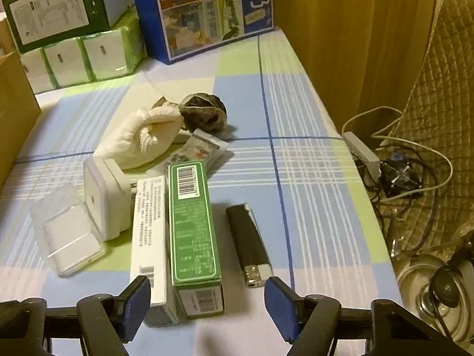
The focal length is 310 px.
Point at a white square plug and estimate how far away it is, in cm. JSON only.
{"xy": [102, 198], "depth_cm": 25.2}
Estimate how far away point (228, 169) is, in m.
0.330
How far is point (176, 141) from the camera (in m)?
0.368
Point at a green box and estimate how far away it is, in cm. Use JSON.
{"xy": [193, 229], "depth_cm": 21.1}
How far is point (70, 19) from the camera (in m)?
0.430
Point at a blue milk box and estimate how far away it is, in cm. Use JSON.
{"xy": [209, 1], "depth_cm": 48.1}
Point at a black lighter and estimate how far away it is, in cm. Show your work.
Location: (247, 240)
Opposite edges: (235, 249), (262, 241)
Size in the image = √((262 − 235)² + (249 − 241)²) = 28 px
Real size ≈ 2.4 cm
Distance from the camera = focal length × real size ÷ size in the image = 310 × 2.4 ÷ 28 = 26.6 cm
